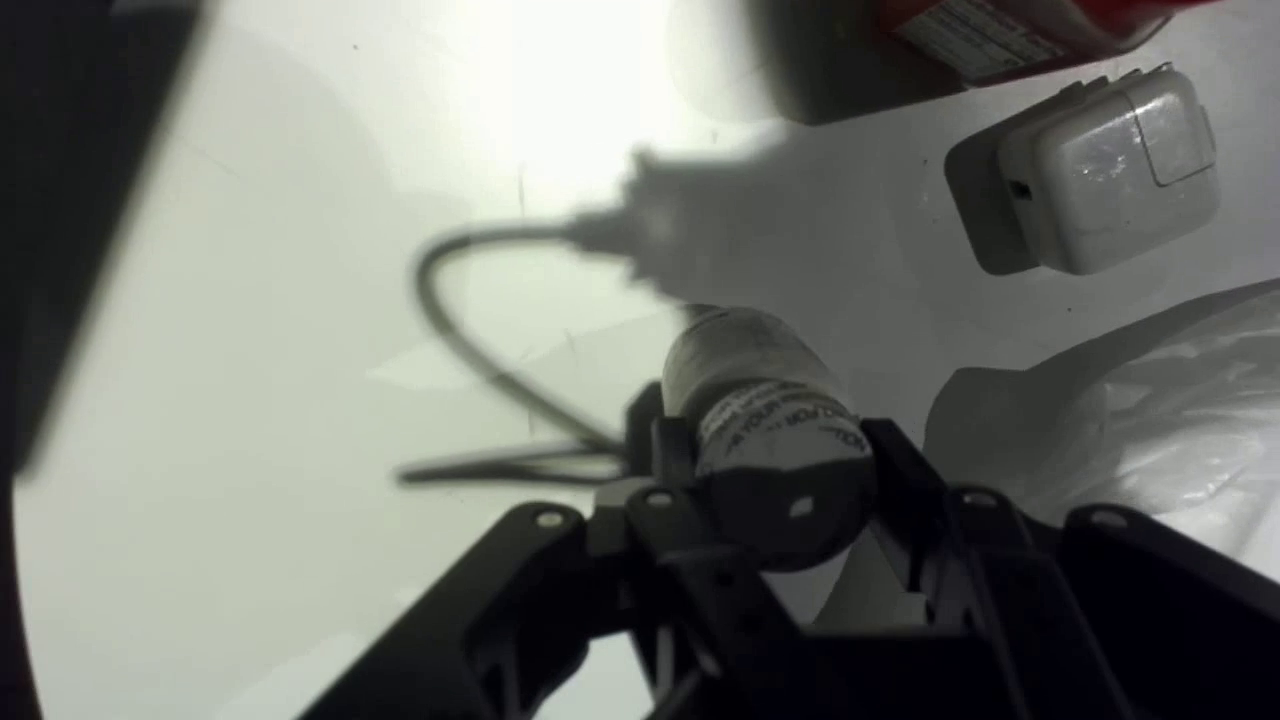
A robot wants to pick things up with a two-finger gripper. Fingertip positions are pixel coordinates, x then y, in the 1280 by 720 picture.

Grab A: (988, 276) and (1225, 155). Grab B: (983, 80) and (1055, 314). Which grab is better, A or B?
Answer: A

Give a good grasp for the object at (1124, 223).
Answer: [[1018, 294], [1195, 43]]

